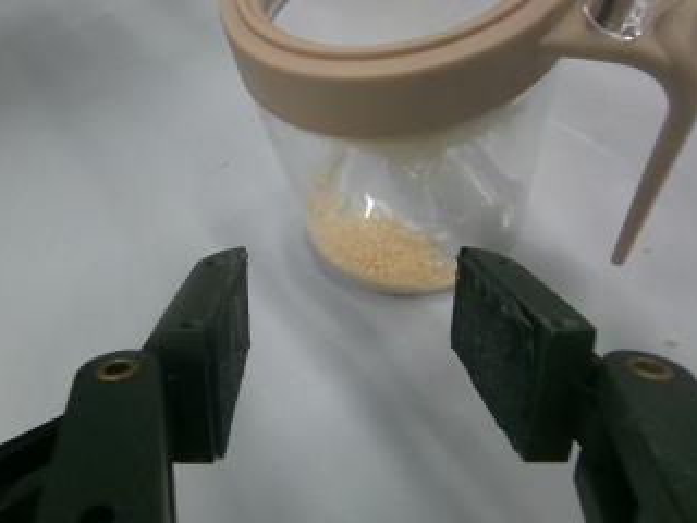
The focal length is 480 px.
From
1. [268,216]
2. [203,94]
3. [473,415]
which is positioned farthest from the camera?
[203,94]

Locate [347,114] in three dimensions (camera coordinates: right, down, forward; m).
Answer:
(0.000, -0.029, 0.094)

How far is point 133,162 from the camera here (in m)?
0.222

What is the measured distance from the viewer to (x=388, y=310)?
0.162 meters

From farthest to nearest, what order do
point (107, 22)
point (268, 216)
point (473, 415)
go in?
point (107, 22) → point (268, 216) → point (473, 415)

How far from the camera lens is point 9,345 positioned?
0.180 m

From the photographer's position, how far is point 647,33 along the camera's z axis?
0.276 ft

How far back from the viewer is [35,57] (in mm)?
285

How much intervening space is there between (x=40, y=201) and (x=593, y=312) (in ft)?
0.787

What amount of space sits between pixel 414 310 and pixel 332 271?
3.4 centimetres

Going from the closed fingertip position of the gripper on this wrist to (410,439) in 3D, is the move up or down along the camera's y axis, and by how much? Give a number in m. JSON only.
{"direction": "down", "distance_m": 0.046}

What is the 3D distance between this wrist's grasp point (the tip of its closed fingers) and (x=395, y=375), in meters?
0.050

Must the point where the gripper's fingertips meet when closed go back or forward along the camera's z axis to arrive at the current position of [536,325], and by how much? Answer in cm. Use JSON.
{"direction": "back", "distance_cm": 3.7}

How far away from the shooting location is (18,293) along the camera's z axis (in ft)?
0.634

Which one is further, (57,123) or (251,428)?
(57,123)

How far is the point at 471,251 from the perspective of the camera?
0.341 ft

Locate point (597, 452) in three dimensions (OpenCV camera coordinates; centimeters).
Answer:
(3.5, 2.7, 7.0)

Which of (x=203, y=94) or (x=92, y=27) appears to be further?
(x=92, y=27)

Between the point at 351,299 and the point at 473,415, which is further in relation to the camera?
the point at 351,299

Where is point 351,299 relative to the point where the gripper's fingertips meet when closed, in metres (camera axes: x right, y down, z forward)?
(0.000, 0.007, 0.054)

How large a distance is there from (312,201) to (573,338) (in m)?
0.131

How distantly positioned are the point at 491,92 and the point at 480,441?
0.095 m

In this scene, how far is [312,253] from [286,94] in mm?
88

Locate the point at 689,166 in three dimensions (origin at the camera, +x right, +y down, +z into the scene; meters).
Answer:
(0.117, -0.033, 0.171)

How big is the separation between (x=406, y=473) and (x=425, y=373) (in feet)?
0.098

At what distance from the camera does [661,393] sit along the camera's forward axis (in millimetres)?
65

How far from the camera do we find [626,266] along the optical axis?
156 millimetres
